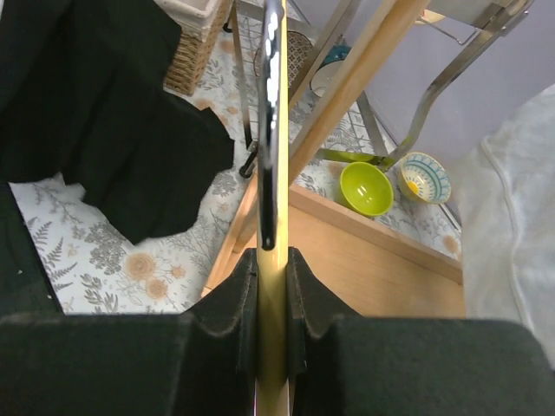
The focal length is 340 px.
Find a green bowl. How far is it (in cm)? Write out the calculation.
Position in the image: (365, 188)
Edges: (340, 176), (392, 202)
Apparent span = √((392 − 340)² + (202 − 176)²) = 58 px
Real span ≈ 10.8 cm
Depth = focal length × real span ÷ apparent span = 340 × 10.8 ÷ 58 = 63.3 cm
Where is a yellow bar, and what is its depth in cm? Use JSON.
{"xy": [272, 403], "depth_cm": 10.9}
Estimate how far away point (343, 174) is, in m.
0.626
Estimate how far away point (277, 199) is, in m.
0.123
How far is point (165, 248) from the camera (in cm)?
52.0
